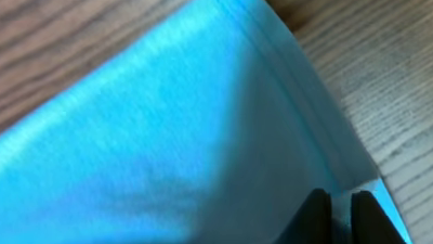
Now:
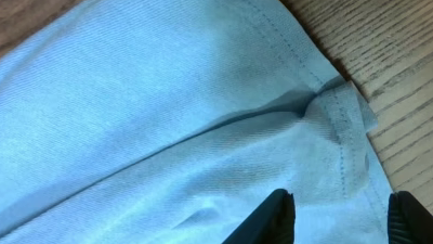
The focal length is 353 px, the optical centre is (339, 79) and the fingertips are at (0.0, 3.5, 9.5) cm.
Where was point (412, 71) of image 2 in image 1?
[427, 134]
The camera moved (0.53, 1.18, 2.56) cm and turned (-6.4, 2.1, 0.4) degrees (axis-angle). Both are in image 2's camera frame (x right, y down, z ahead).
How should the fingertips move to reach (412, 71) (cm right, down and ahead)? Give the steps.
In image 1: (427, 134)
Lens distortion: small
With the camera's turn undone = (427, 134) rotated by (6.4, -2.1, -0.4) degrees = (413, 93)
Disparity in y = 93 - 71 = 22 px
Pixels from centre = 93 - 79 = 14 px
Depth = (focal length * move down - pixels from centre * move ahead) / disparity = (353 * 1.18 - 14 * 2.56) / 22 = (416.54 - 35.84) / 22 = 380.7 / 22 = 17.3 cm
Right of the camera = (x - centre x) * depth / focal length = (412 - 339) * 17.3 / 353 = 3.6 cm
Down from the camera = (y - centre y) * depth / focal length = (71 - 79) * 17.3 / 353 = -0.4 cm
From the fingertips = (right, down, depth) - fingertips = (3.6, -0.4, 17.3) - (0.0, 3.5, 9.5) = (3.6, -3.9, 7.8) cm
If I closed now, would that point be between the fingertips? no
